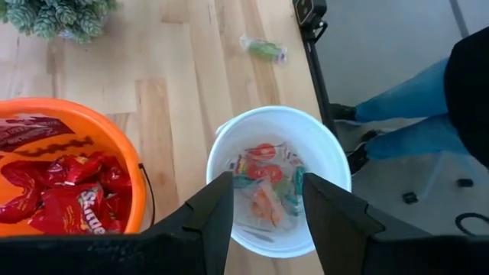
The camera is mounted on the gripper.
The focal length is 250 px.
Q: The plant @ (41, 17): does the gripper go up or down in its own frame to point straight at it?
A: Up.
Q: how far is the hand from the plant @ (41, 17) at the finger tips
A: 30.2 centimeters.
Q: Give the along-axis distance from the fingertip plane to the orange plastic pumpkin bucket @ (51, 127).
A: 12.0 centimeters.
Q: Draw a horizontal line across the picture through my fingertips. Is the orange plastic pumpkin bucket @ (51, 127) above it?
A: Yes.
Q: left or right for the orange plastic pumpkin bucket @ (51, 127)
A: Left.
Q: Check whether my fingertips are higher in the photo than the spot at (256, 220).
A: Yes.
